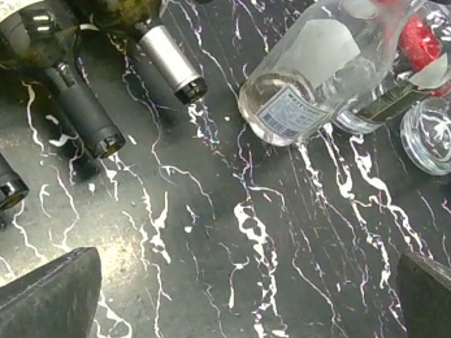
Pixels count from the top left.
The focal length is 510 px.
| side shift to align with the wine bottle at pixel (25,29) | 0.17 m to the left |
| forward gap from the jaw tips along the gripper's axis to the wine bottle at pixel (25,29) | 0.26 m |
